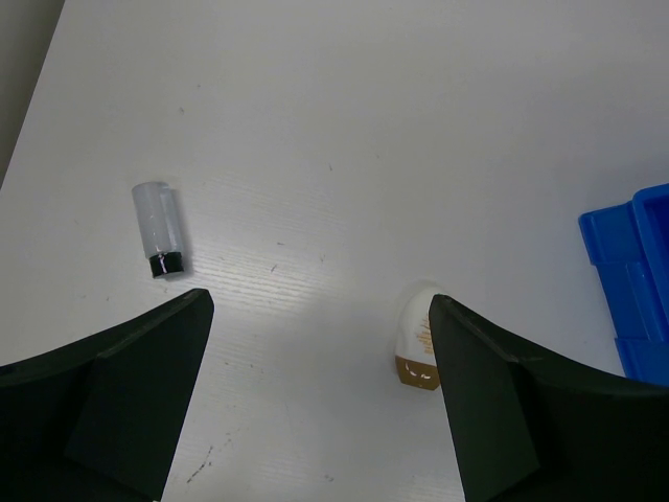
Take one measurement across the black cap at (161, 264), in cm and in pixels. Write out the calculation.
Actual size ~ 2.8 cm
Edges: (150, 267), (181, 260)
Size in pixels = sqrt((181 - 150)**2 + (267 - 260)**2) = 32 px
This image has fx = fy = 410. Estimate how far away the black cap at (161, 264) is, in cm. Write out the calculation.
Depth = focal length * actual size / size in pixels = 410 * 2.8 / 32 = 35.9 cm
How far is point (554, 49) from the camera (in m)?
0.466
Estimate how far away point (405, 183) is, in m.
0.436
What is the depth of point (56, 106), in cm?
42.5
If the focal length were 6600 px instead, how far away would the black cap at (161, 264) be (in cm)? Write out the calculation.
Depth = focal length * actual size / size in pixels = 6600 * 2.8 / 32 = 577.5 cm
